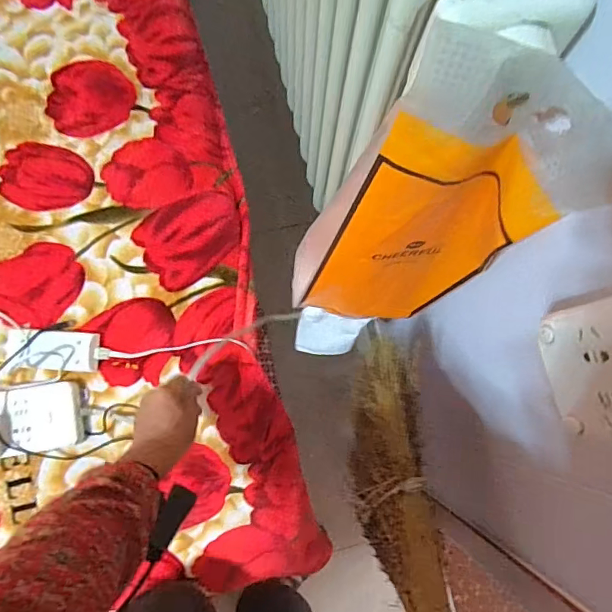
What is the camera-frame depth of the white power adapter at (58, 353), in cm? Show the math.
Edges: (4, 346), (97, 353)
Physical size across the line of sight ≈ 13.9 cm
Size in the image = √((97 - 4)² + (353 - 346)²) = 93 px
Focal length ≈ 470 px
Distance = focal length · physical size / size in the image = 470 · 13.9 / 93 = 70.2 cm
